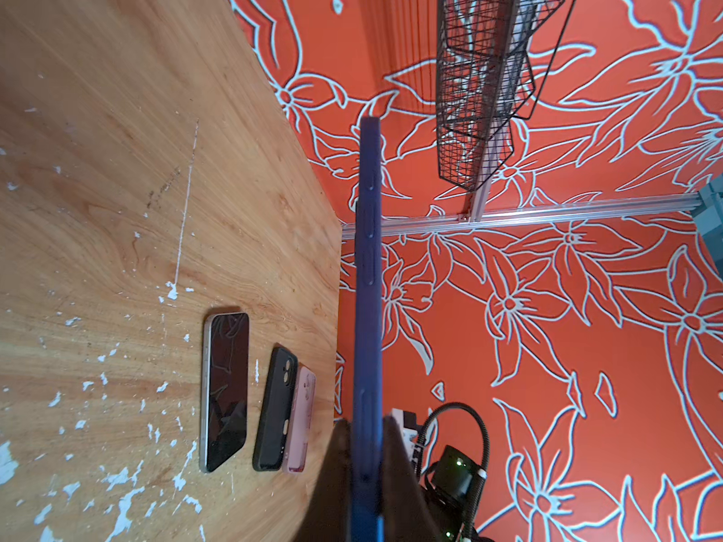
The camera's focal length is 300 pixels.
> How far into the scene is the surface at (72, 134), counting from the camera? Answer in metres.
Estimated at 0.199 metres.
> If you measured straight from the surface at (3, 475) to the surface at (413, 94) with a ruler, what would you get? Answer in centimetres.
Somewhere around 62.7 centimetres.
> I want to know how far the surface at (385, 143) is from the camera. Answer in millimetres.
Estimated at 656 millimetres.
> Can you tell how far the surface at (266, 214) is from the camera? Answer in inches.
Maybe 18.2 inches.
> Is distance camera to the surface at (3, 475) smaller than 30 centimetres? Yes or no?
Yes
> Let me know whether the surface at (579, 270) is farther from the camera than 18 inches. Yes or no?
Yes
